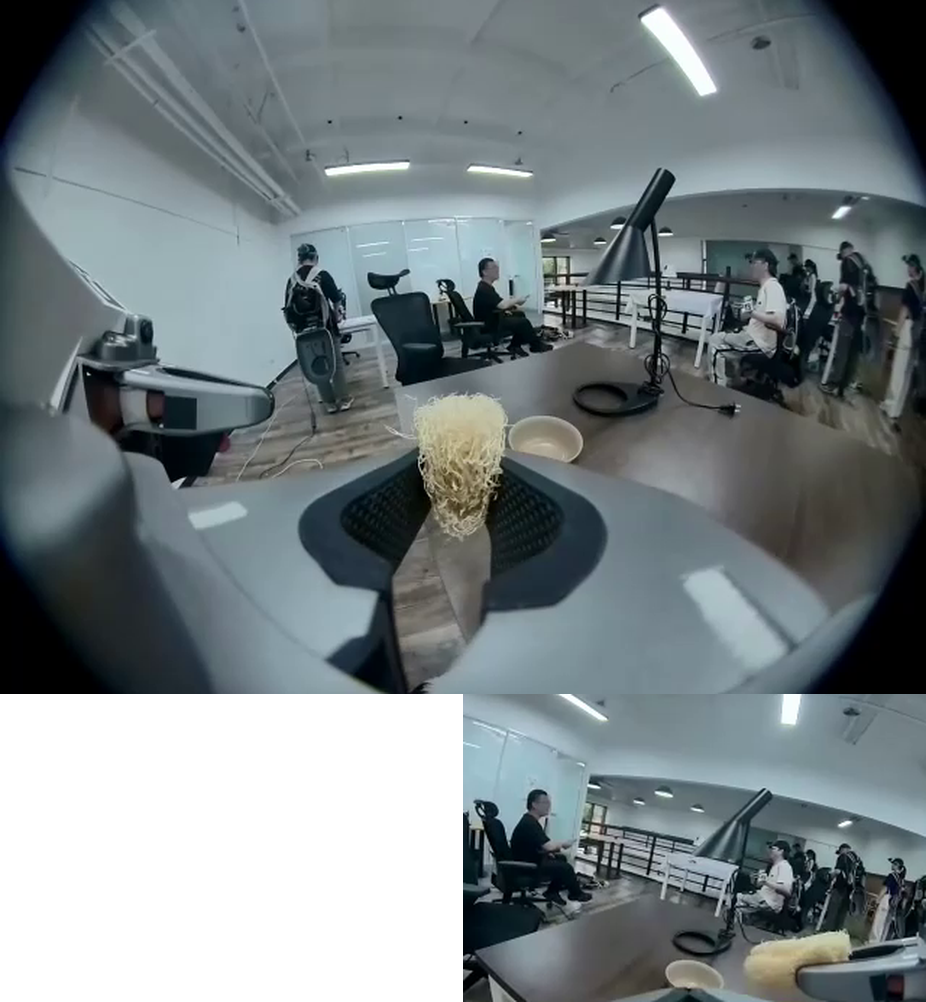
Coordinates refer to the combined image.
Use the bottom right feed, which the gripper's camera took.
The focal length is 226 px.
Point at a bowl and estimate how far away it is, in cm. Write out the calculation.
Location: (692, 976)
Endpoints: (665, 973), (720, 975)
Size in the image = sqrt((720 - 665)^2 + (975 - 973)^2) = 55 px
Physical size: about 11.3 cm
Distance from the camera = focal length * physical size / size in the image = 226 * 11.3 / 55 = 46.4 cm
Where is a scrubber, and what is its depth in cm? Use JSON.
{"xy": [798, 959], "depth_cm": 18.0}
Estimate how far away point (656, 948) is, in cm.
59.8
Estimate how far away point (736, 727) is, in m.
3.412
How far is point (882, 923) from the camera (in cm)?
284.5
